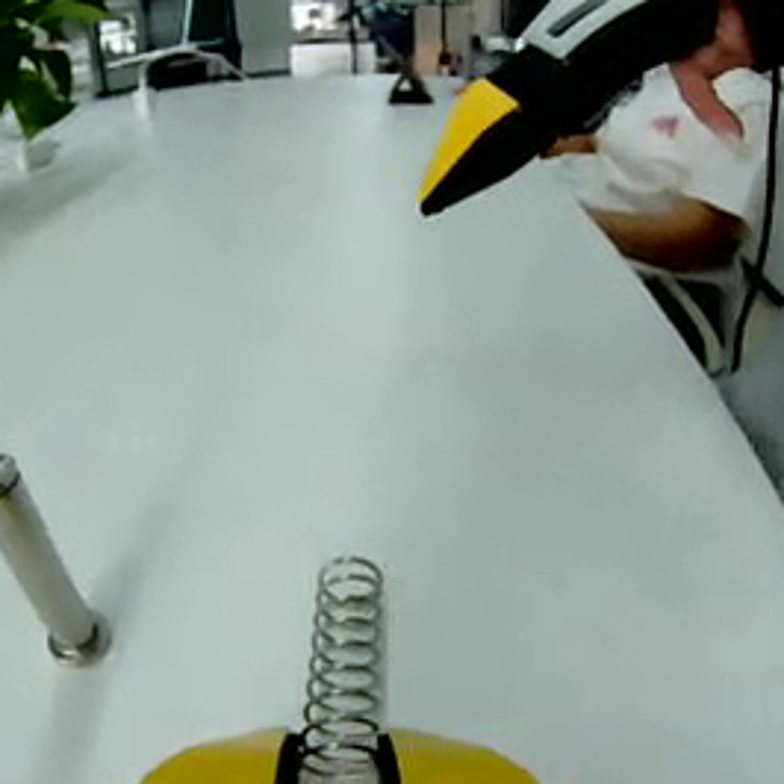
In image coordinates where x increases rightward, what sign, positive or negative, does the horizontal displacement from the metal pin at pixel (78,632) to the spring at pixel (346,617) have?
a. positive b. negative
a. positive
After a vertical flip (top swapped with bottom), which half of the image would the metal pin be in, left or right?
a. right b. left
b. left
